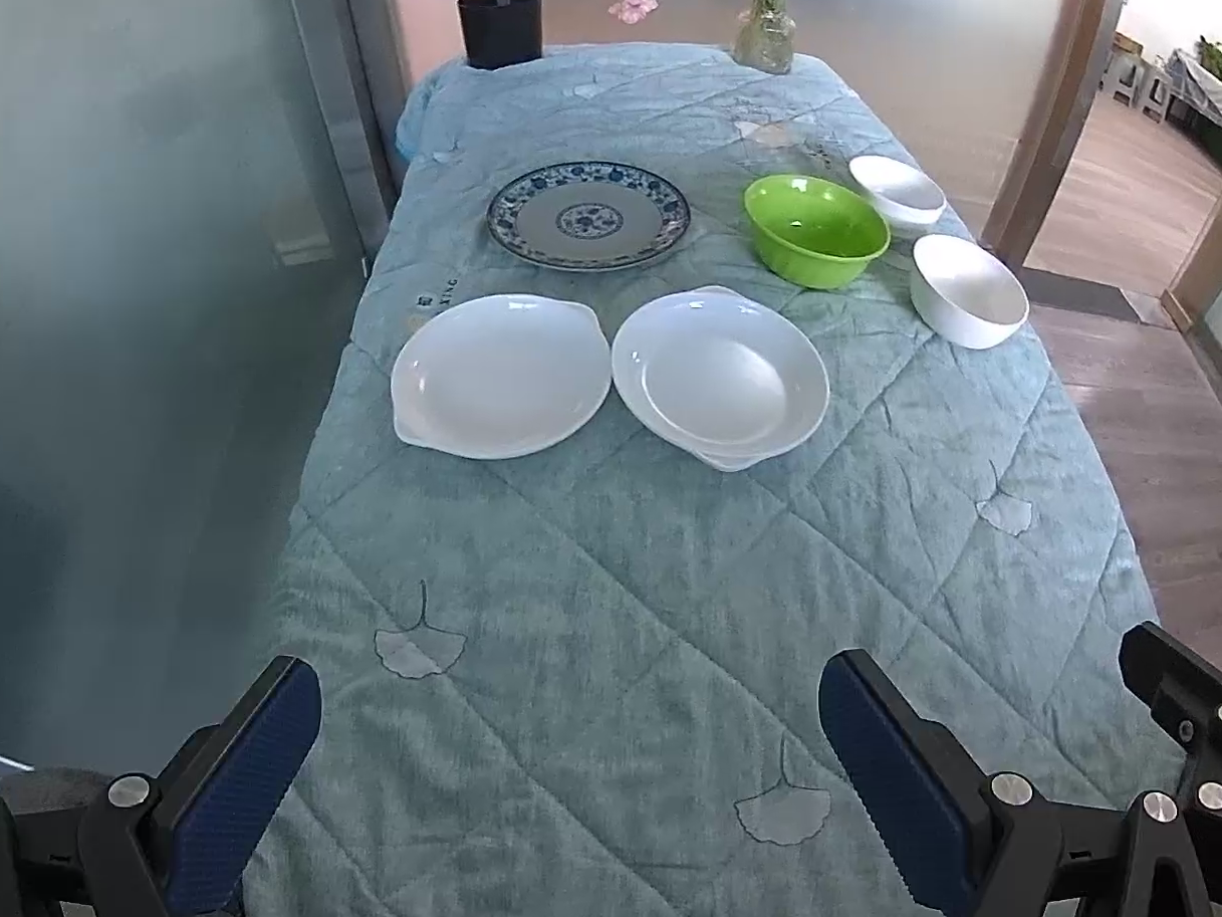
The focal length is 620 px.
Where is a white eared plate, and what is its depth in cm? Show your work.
Position in the image: (498, 374)
Opposite edges: (390, 386), (610, 369)
Size in pixels = sqrt((610 - 390)^2 + (386 - 369)^2) = 221 px
True size: about 15.7 cm
Distance from the camera = focal length * true size / size in pixels = 620 * 15.7 / 221 = 44.0 cm
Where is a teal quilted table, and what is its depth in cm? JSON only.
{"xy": [667, 637], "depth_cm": 33.0}
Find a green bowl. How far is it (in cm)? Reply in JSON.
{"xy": [814, 228], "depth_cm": 52.4}
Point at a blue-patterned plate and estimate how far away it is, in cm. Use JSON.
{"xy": [588, 215], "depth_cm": 56.7}
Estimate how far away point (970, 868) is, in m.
0.05
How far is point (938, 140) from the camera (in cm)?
102.0
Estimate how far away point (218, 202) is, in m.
0.81
